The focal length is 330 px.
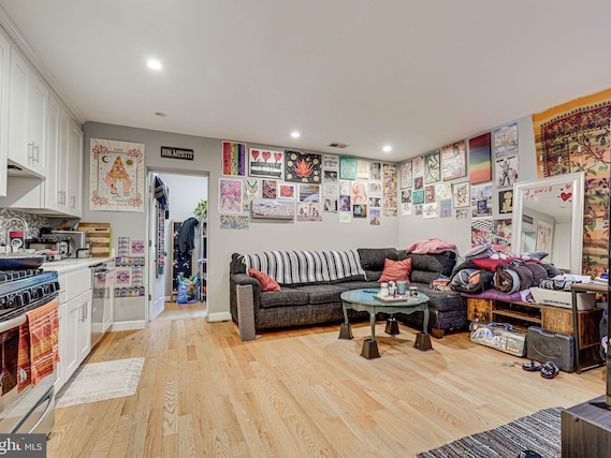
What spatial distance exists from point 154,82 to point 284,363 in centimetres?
277

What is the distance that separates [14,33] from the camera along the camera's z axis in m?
2.29

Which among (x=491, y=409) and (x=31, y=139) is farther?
(x=31, y=139)

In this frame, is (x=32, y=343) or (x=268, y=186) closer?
(x=32, y=343)

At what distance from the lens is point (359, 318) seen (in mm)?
4334

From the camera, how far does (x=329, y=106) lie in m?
3.45

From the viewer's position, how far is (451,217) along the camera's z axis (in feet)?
15.3

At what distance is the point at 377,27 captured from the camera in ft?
7.12

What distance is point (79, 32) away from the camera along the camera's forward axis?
230 centimetres

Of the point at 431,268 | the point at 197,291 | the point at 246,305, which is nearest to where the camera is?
the point at 246,305

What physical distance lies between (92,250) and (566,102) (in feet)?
18.0

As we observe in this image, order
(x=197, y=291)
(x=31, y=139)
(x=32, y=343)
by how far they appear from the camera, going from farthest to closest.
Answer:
(x=197, y=291), (x=31, y=139), (x=32, y=343)

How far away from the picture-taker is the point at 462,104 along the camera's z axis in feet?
11.0

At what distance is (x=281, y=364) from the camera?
9.52ft

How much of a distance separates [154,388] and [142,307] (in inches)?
77.8

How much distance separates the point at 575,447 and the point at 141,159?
15.2 feet

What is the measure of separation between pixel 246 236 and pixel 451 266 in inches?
115

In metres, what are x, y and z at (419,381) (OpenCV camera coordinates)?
(0.88, 1.18, 2.49)

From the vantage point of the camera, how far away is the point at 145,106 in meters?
3.51

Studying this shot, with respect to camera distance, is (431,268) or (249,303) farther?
(431,268)

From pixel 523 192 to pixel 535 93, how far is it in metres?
1.12

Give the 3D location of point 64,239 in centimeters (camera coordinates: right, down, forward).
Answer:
(-273, 12, 380)

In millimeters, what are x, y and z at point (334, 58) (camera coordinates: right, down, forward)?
(230, -1334, 2543)
